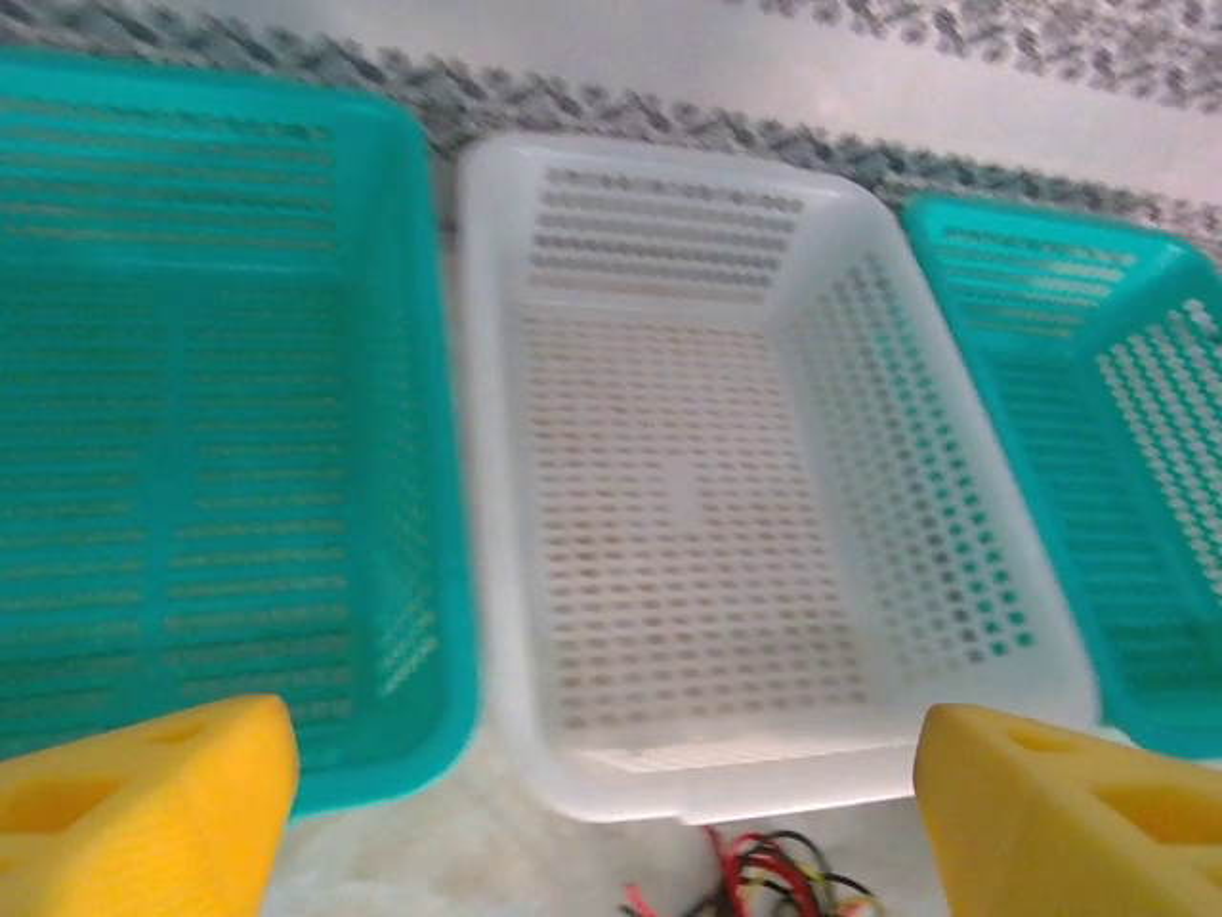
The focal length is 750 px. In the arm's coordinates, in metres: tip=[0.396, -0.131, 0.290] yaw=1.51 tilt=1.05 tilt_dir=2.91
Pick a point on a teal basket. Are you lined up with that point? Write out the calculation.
Teal basket: at (231, 501)
Spot straight below the gripper: (415, 880)
Error right in the image ≈ -0.112 m
Error up in the image ≈ 0.162 m
Image right, in the arm's axes = (cos(yaw), sin(yaw)) = (cos(1.51), sin(1.51)) = (0.061, 0.998)
Image up, in the arm's axes = (-sin(yaw), cos(yaw)) = (-0.998, 0.061)
Move = error right * image right + error up * image up = -0.112 * (0.061, 0.998) + 0.162 * (-0.998, 0.061) = (-0.169, -0.102) m
New position = tip + move = (0.396, -0.131) + (-0.169, -0.102) = (0.227, -0.233) m
Distance to move = sqrt((-0.169)^2 + (-0.102)^2) = 0.197 m
Lined up (within 0.02 m)? 0.197 >= 0.02, so no
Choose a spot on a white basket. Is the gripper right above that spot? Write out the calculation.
White basket: at (760, 549)
Spot straight below the gripper: (415, 880)
Error right in the image ≈ 0.172 m
Error up in the image ≈ 0.173 m
Image right, in the arm's axes = (cos(yaw), sin(yaw)) = (cos(1.51), sin(1.51)) = (0.061, 0.998)
Image up, in the arm's axes = (-sin(yaw), cos(yaw)) = (-0.998, 0.061)
Move = error right * image right + error up * image up = 0.172 * (0.061, 0.998) + 0.173 * (-0.998, 0.061) = (-0.162, 0.182) m
New position = tip + move = (0.396, -0.131) + (-0.162, 0.182) = (0.234, 0.051) m
Distance to move = sqrt((-0.162)^2 + 0.182^2) = 0.244 m
Lined up (within 0.02 m)? 0.244 >= 0.02, so no
